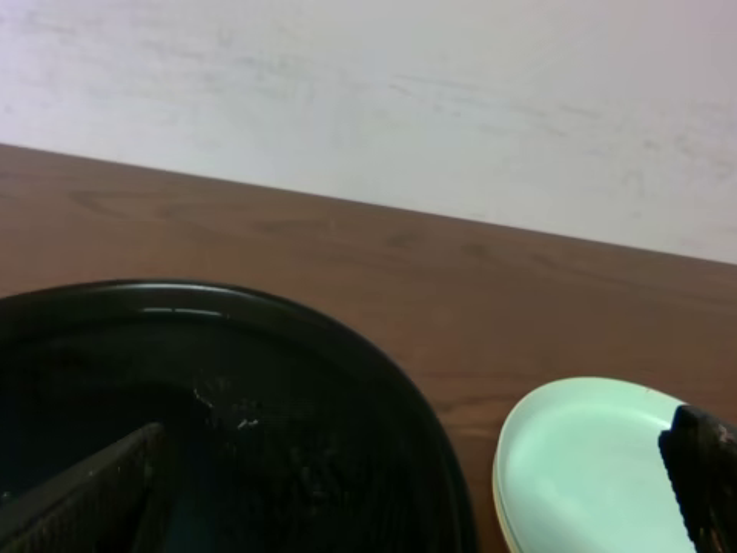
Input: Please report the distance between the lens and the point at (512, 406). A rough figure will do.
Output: About 349 millimetres.
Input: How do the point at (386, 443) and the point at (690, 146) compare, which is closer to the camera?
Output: The point at (386, 443).
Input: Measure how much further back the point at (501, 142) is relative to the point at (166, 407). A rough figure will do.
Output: About 268 millimetres.
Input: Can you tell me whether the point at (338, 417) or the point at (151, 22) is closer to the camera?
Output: The point at (338, 417).
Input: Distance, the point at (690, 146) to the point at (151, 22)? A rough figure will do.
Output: About 622 millimetres.
